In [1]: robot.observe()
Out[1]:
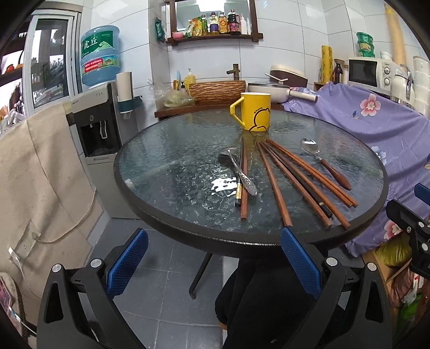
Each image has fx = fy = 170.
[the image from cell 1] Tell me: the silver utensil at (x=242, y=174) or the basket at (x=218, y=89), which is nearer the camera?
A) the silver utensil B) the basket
A
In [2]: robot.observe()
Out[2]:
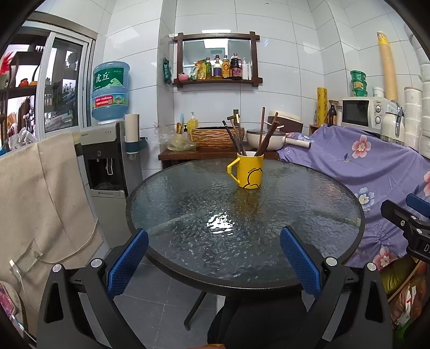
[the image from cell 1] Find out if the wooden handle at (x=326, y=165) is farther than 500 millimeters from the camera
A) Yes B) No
B
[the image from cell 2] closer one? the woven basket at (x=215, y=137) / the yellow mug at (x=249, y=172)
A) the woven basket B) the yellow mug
B
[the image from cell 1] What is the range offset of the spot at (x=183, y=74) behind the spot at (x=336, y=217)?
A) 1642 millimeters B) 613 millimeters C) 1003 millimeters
C
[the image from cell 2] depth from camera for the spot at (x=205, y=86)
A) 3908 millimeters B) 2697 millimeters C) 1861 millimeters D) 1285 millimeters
D
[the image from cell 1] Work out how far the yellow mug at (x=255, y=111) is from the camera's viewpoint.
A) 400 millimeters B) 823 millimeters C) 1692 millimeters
A
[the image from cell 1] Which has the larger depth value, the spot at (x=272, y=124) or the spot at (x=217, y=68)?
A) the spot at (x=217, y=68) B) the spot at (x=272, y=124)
A
